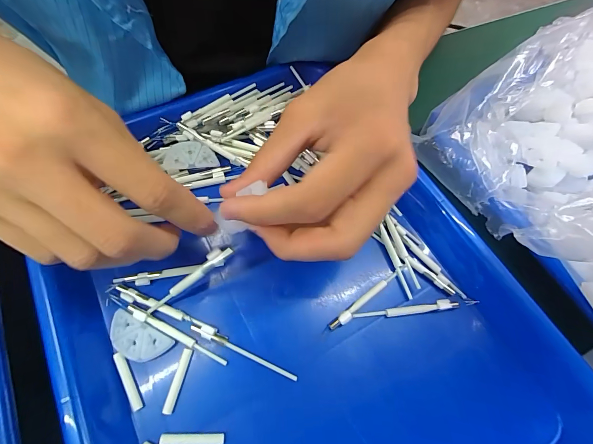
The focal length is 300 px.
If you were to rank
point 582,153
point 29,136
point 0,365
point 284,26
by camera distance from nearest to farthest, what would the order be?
1. point 29,136
2. point 0,365
3. point 284,26
4. point 582,153

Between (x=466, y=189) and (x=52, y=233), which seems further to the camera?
(x=466, y=189)

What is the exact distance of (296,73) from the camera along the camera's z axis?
24.8cm

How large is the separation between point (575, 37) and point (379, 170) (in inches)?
7.07

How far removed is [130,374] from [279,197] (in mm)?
137

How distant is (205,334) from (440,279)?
156 millimetres

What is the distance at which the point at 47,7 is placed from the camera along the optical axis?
16.2 cm

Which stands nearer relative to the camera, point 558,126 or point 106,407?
point 106,407

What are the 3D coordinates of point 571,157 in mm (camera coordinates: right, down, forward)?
(206, -48, 221)

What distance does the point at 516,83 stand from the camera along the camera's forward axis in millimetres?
201

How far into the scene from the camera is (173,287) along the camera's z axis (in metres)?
0.178

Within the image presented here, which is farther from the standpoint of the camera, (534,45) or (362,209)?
(534,45)

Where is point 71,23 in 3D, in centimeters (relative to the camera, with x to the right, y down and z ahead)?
(-12.8, -11.4, 16.9)

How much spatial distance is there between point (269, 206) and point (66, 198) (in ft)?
0.276

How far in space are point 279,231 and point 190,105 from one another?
0.143 m

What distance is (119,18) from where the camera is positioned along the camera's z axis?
168mm

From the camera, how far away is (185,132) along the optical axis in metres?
0.220

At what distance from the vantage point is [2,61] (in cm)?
12.7

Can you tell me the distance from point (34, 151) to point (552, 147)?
0.316 meters

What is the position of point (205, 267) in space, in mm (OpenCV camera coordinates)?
(-53, 26, 172)

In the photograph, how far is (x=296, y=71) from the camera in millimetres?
248

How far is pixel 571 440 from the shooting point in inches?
6.30

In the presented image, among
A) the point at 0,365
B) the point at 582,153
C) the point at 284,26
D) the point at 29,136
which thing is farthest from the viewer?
the point at 582,153
